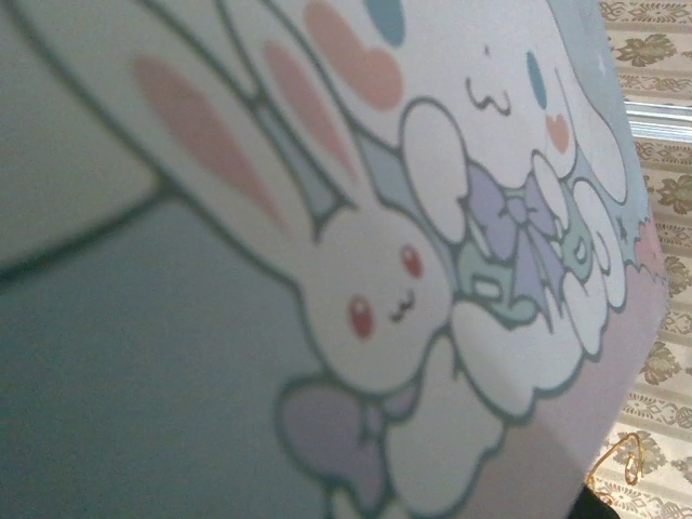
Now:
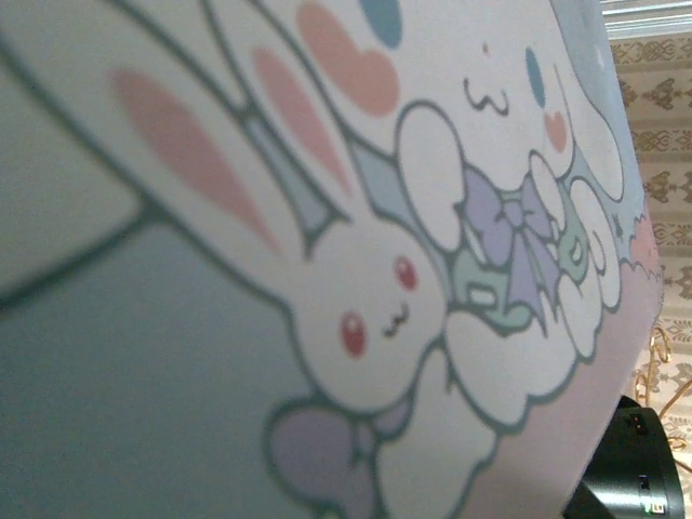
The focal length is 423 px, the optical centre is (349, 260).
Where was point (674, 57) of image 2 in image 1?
[650, 158]
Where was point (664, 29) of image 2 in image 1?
[645, 133]
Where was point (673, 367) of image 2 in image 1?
[614, 434]
